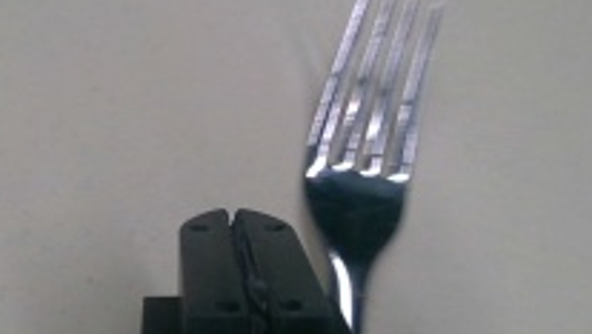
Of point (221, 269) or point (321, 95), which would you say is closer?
point (221, 269)

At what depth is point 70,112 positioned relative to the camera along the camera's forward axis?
140 mm

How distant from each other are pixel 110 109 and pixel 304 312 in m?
0.09

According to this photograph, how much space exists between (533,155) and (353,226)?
5.2cm

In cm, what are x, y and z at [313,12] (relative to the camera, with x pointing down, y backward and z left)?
(-4.1, -17.3, -0.4)

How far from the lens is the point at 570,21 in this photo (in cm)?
19.2

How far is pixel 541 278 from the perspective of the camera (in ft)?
0.48

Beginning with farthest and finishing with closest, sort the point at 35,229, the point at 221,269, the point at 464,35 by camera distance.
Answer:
the point at 464,35, the point at 35,229, the point at 221,269

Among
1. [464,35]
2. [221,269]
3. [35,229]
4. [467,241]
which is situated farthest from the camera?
[464,35]

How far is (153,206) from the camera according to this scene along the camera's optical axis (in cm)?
13.3

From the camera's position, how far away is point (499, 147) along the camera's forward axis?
163 millimetres

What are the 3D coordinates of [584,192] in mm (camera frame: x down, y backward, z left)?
(7, -162, -67)

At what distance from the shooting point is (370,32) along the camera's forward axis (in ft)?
0.57

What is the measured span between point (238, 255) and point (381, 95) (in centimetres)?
8.6

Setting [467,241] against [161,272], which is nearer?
[161,272]

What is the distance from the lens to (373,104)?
0.529 feet

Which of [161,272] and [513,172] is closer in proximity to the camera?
[161,272]

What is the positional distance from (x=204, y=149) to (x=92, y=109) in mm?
28

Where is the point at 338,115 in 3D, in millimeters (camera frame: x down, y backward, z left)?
(-12, -157, -9)

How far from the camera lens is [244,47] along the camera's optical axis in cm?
16.2

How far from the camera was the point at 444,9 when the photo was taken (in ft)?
0.60

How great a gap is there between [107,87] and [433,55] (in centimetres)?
8.5

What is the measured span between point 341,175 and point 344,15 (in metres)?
0.05
